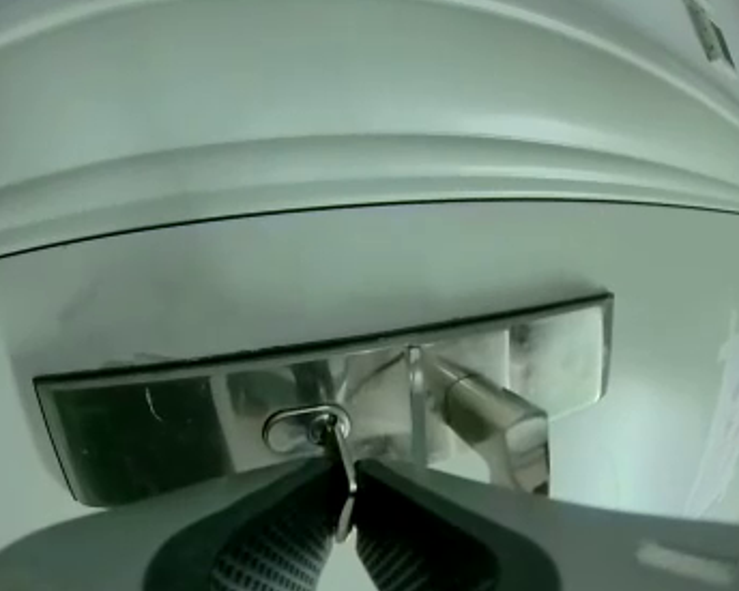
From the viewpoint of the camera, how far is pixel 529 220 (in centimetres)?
17.7

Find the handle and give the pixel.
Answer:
(497, 420)

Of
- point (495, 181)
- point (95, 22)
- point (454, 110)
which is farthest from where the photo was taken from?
point (495, 181)

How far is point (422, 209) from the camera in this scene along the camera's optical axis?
151mm

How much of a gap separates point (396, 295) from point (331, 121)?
0.266ft

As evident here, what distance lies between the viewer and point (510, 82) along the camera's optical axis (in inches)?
5.62

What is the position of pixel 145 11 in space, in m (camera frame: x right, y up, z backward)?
(-0.082, 0.109, -0.080)

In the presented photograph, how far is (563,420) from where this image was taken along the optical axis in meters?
0.21

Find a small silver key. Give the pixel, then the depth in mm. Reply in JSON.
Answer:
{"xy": [346, 473], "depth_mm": 99}

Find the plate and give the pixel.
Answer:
(149, 424)

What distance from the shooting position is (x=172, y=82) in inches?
3.68

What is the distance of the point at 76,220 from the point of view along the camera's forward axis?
9.3cm

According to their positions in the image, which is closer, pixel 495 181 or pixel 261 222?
pixel 261 222

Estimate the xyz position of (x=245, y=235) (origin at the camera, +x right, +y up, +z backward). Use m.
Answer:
(-0.049, 0.024, -0.123)

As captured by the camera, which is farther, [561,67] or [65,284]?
[561,67]

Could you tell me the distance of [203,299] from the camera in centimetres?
11.9

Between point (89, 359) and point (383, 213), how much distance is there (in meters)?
0.14

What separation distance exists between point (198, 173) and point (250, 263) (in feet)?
0.14

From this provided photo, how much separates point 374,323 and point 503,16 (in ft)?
0.56

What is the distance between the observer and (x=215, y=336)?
4.79 inches
